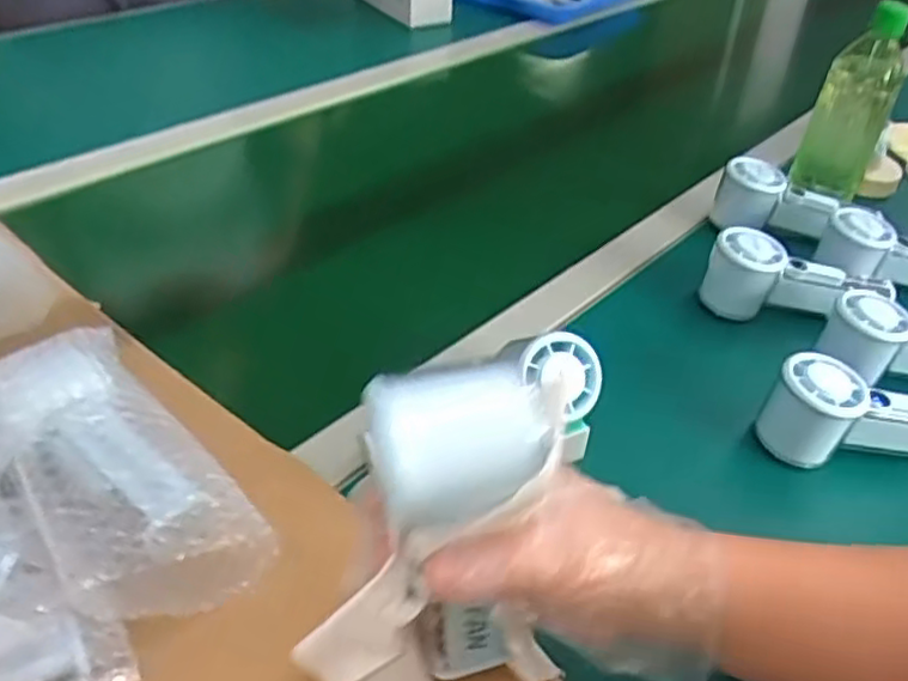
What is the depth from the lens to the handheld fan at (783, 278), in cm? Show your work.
Edges: (714, 241), (893, 300)
True size across the view: about 15.6 cm
Size in pixels = sqrt((893 - 714)^2 + (300 - 241)^2) = 188 px
Focal length: about 790 px
Depth = focal length * true size / size in pixels = 790 * 15.6 / 188 = 65.6 cm
